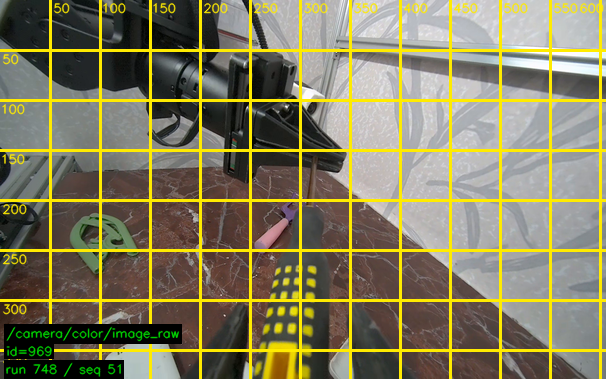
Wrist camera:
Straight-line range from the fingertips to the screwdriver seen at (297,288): 0.02 metres.
